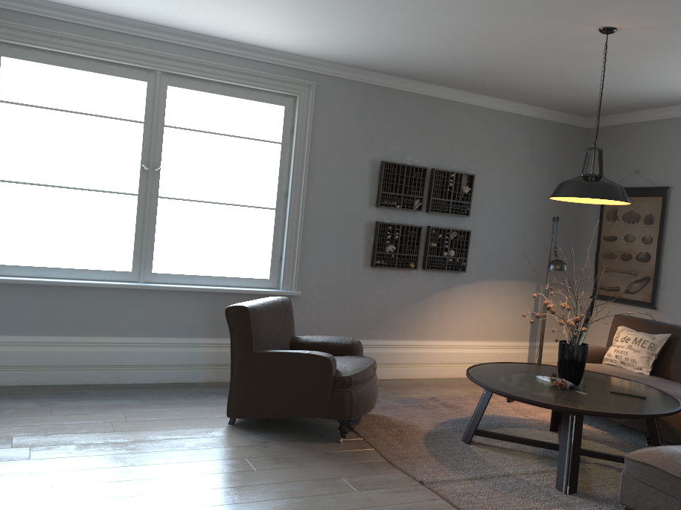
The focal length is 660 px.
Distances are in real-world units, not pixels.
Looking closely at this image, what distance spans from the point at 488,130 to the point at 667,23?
8.48 ft

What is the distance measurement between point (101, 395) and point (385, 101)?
11.1 ft

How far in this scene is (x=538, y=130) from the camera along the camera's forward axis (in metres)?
6.68

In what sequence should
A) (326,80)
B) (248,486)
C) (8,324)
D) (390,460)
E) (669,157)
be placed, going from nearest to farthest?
(248,486) < (390,460) < (8,324) < (326,80) < (669,157)

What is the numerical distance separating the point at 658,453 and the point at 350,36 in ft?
11.0

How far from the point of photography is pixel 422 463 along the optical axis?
3.88m

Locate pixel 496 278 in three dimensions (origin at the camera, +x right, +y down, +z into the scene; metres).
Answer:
(1.56, 0.23, 6.60)

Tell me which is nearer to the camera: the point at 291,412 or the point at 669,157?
the point at 291,412

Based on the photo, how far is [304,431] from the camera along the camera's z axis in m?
4.32

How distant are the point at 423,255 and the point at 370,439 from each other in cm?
236

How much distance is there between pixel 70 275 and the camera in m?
4.96

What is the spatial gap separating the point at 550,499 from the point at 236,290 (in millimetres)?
2918

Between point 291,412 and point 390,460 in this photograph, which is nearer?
point 390,460

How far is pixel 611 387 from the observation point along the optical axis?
13.9ft

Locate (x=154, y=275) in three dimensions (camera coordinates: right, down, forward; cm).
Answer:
(-146, 16, 522)

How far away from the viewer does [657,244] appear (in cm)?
606

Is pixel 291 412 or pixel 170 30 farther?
pixel 170 30

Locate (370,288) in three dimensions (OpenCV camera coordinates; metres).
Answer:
(0.27, 0.31, 6.00)

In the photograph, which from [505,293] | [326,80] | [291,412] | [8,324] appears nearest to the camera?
[291,412]

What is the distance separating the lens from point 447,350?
6.38m

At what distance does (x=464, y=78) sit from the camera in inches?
224

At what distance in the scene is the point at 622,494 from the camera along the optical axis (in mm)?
3152

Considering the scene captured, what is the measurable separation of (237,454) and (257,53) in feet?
10.5
